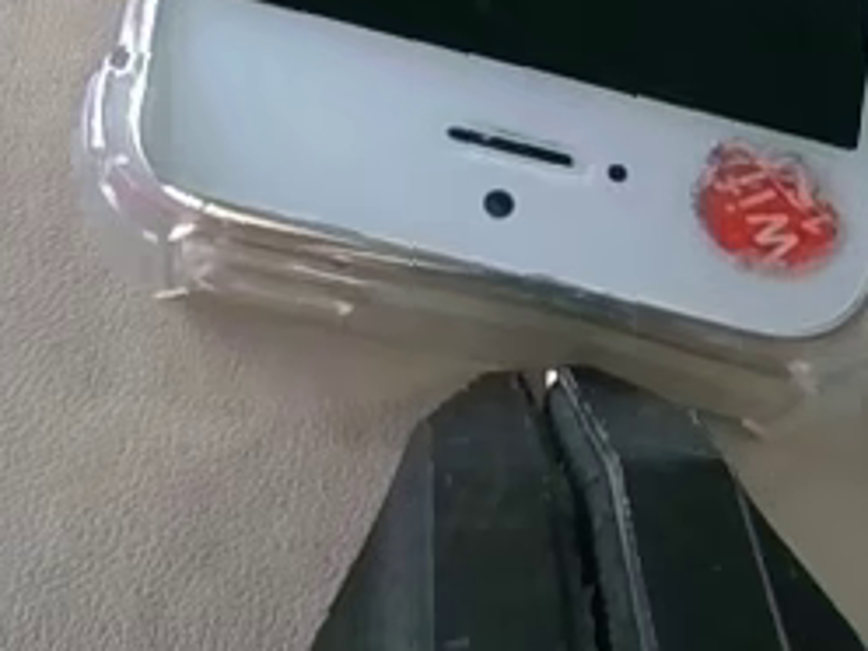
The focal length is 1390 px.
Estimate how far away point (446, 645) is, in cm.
6.5
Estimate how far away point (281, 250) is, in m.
0.10
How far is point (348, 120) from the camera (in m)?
0.10
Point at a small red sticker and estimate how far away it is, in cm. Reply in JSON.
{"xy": [771, 211], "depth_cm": 10.2}
